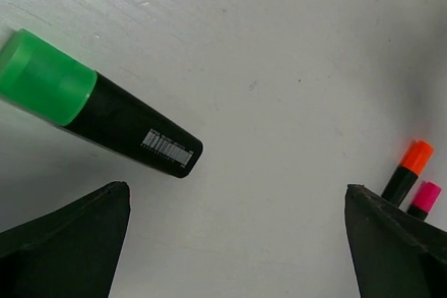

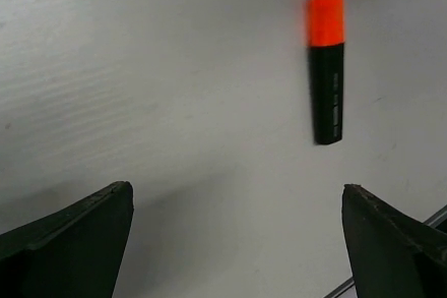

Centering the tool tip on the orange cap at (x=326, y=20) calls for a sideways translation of 6 centimeters to the right.
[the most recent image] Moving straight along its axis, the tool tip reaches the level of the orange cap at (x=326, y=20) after 15 centimeters.
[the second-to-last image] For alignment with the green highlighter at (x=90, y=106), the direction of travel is left.
